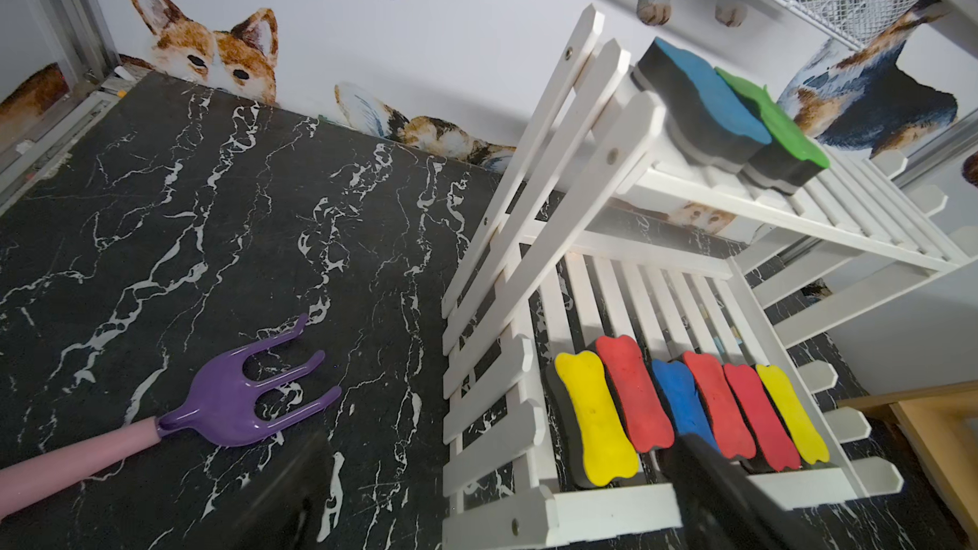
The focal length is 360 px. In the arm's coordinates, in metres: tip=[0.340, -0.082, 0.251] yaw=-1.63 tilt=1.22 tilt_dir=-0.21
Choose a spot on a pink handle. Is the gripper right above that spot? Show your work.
Pink handle: pixel (88, 456)
Going straight down, the gripper lands at: (375, 538)
Error right in the picture ≈ -0.182 m
Error up in the picture ≈ 0.030 m
Picture right, in the arm's axes = (cos(yaw), sin(yaw)) = (cos(-1.63), sin(-1.63)) = (-0.059, -0.998)
Picture up, in the arm's axes = (-sin(yaw), cos(yaw)) = (0.998, -0.059)
Move = error right · picture right + error up · picture up = -0.182 · (-0.059, -0.998) + 0.030 · (0.998, -0.059) = (0.041, 0.180) m
New position = tip + move = (0.340, -0.082) + (0.041, 0.180) = (0.381, 0.098) m
Length of the move = √(0.041² + 0.180²) = 0.185 m
Lined up (within 0.02 m)? 0.185 ≥ 0.02, so no
